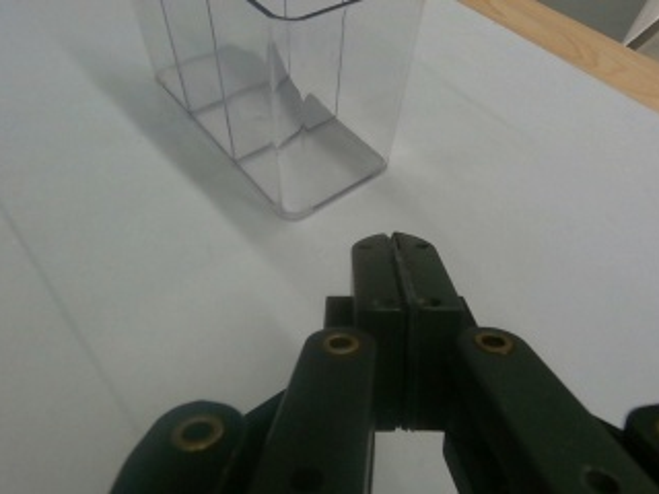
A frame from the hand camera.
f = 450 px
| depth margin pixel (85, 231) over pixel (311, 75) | 0.039 meters |
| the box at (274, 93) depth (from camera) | 0.144 meters |
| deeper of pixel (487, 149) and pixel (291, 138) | Pixel (487, 149) |
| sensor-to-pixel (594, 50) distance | 0.324 meters |
